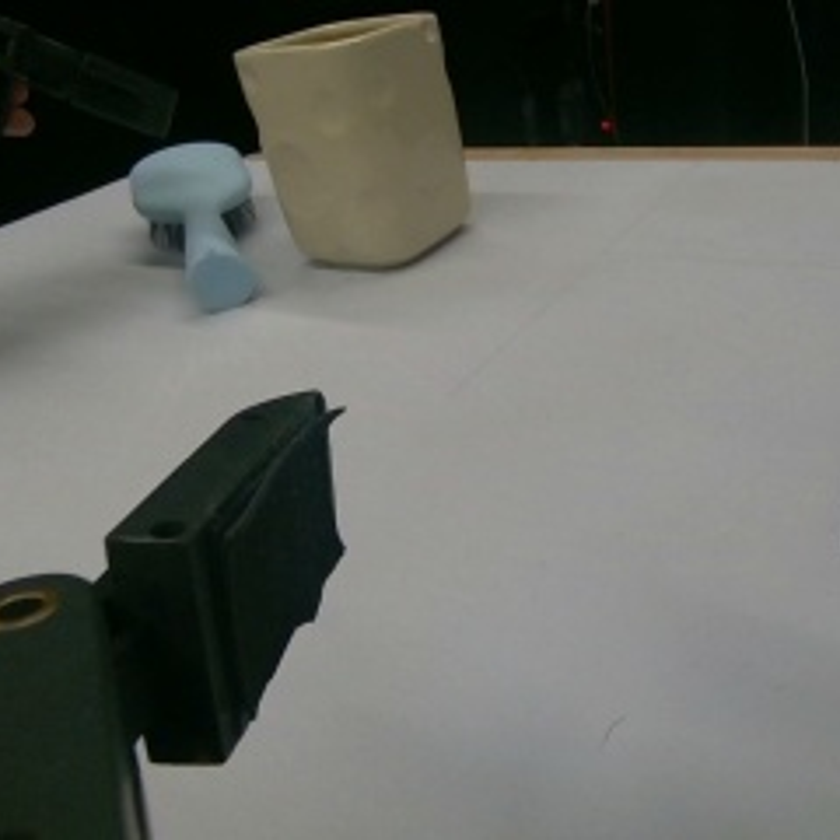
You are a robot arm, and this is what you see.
### How wide is the brush handle at (218, 271), for grasping purposes, in cm?
About 2.7 cm

### How much distance lies between the brush handle at (218, 271) and the cup at (344, 82), point to point, in cm?
About 10.8 cm

